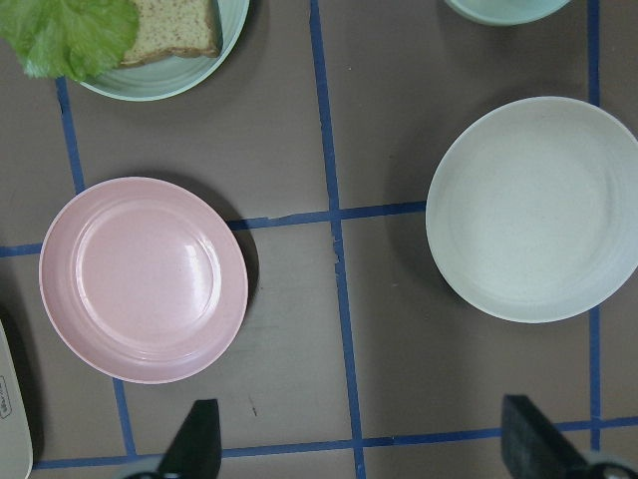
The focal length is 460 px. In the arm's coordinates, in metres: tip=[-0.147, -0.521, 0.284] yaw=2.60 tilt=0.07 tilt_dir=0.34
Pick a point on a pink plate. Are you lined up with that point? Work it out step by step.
Pink plate: at (145, 283)
Going straight down, the gripper lands at: (348, 250)
Error right in the picture: about -0.204 m
Error up in the picture: about -0.033 m
Picture right, in the arm's axes = (cos(yaw), sin(yaw)) = (cos(2.60), sin(2.60)) = (-0.857, 0.516)
Picture up, in the arm's axes = (-sin(yaw), cos(yaw)) = (-0.516, -0.857)
Move = error right * picture right + error up * picture up = -0.204 * (-0.857, 0.516) + (-0.033) * (-0.516, -0.857) = (0.192, -0.077) m
New position = tip + move = (-0.147, -0.521) + (0.192, -0.077) = (0.045, -0.598) m
Distance to move = sqrt(0.192^2 + (-0.077)^2) = 0.207 m
Lined up (within 0.02 m)? 0.207 >= 0.02, so no
